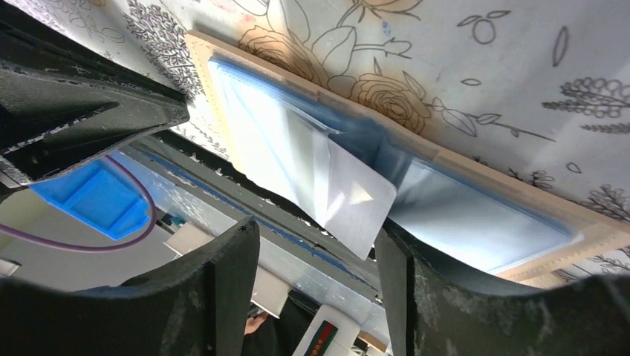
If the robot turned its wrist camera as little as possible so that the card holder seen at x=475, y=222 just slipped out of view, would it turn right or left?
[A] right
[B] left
B
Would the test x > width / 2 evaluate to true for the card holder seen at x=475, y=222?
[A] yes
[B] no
A
